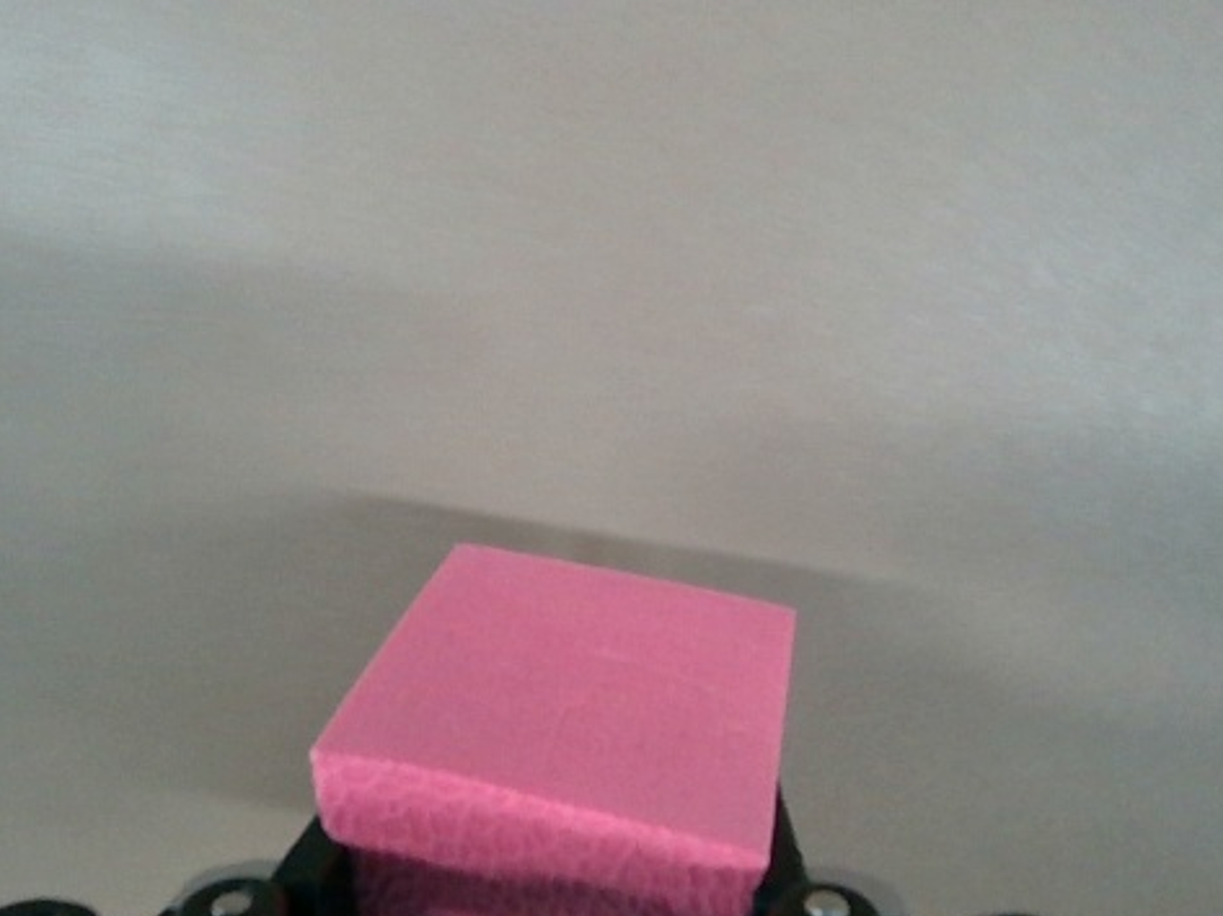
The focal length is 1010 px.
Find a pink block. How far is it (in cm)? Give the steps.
Position in the image: (544, 767)
Endpoints: (318, 801), (766, 850)
Span in the image = sqrt((766 - 318)^2 + (850 - 801)^2) = 451 px
Real span: about 5.9 cm
Distance from the camera = focal length * real span / span in the image = 1010 * 5.9 / 451 = 13.2 cm
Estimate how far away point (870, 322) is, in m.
0.222
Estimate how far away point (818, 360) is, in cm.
22.4
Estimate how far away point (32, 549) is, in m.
0.229
